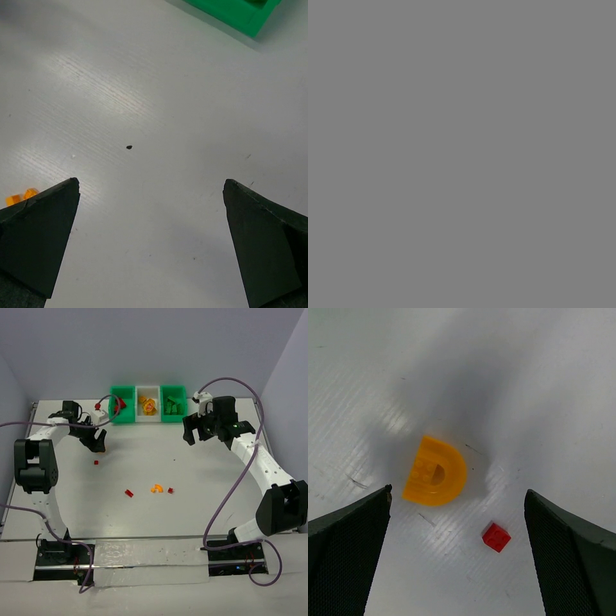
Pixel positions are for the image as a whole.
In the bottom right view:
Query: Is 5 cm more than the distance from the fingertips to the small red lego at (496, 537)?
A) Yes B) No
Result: B
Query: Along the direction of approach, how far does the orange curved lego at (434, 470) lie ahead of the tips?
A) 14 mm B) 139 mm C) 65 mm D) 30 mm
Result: D
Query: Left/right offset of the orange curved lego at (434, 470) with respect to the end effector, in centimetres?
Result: Left by 1.8 cm.
